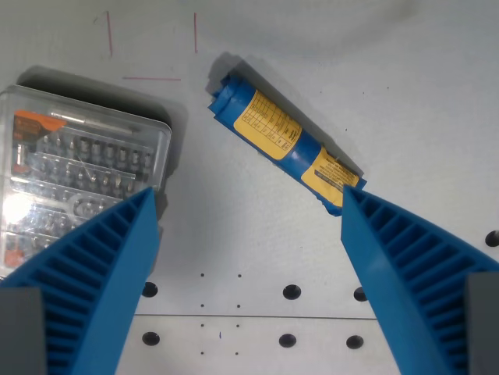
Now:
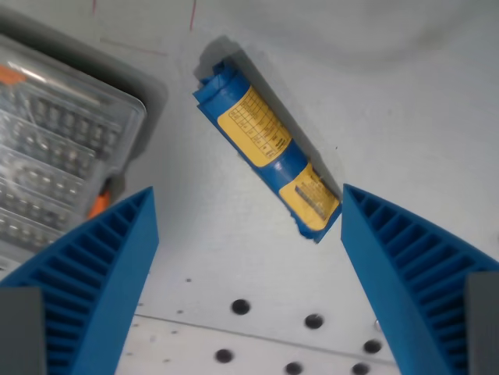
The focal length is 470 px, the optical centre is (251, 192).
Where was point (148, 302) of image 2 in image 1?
[209, 302]
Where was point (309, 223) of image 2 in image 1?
[334, 202]
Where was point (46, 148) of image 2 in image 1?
[94, 179]
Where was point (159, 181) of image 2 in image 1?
[195, 191]
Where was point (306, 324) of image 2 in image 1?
[356, 298]
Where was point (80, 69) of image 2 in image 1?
[110, 107]
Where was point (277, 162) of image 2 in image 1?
[294, 152]
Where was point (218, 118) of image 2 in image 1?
[234, 124]
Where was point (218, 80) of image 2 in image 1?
[227, 91]
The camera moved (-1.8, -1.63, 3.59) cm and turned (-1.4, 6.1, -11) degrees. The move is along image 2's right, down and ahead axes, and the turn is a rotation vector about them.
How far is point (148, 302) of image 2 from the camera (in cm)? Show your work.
Match in image 1: (209, 302)
Lens distortion: small
Without the rotation = (209, 302) rotated by (1.4, -6.1, 11) degrees = (139, 277)
Shift in y = 277 - 302 = -25 px
Pixels from centre = 277 - 192 = 85 px
Depth = (focal length * move down - pixels from centre * move ahead) / shift = (470 * (-1.63) - 85 * 3.59) / (-25) = (-766.1 - 305.15) / (-25) = -1071.25 / (-25) = 42.9 cm
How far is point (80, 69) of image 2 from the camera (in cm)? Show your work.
Match in image 1: (110, 107)
Lens distortion: small
Without the rotation = (110, 107) rotated by (1.4, -6.1, 11) degrees = (74, 60)
Shift in y = 60 - 69 = -9 px, too small to triangulate
Estimated depth ~ 33.4 cm
